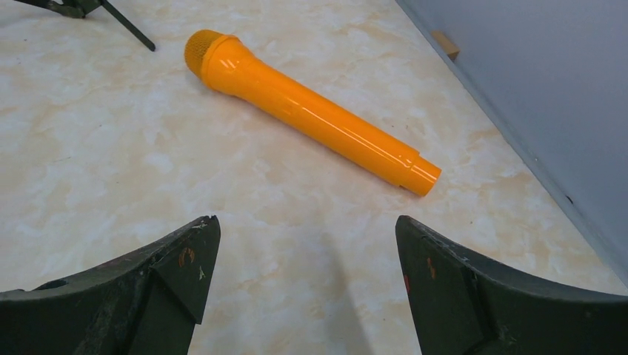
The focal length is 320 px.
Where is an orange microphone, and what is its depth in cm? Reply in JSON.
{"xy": [311, 111], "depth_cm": 24.9}
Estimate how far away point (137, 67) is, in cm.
30.5
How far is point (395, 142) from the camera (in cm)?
24.1
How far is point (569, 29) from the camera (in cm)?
26.5
